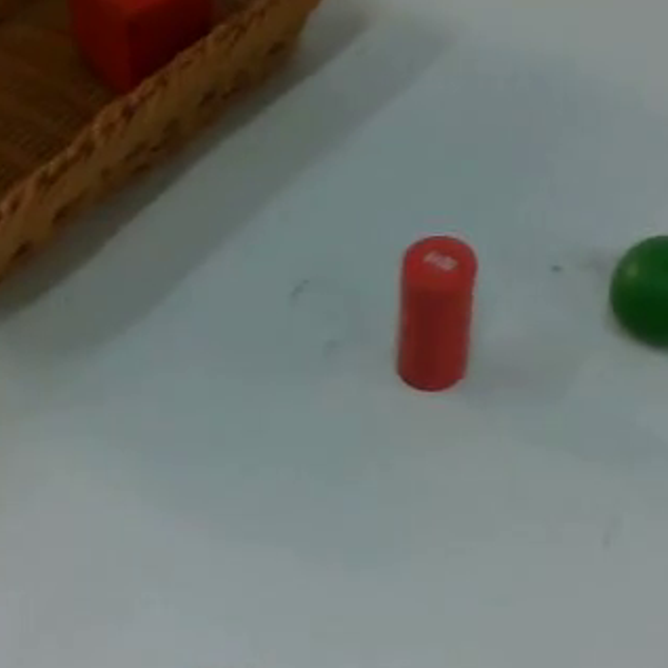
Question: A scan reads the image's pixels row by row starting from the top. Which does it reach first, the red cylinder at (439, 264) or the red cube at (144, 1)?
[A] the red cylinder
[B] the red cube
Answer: B

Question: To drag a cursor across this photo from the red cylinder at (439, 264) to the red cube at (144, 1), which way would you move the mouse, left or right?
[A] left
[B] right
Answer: A

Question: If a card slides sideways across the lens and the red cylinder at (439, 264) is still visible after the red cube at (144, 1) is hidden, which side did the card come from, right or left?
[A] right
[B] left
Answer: B

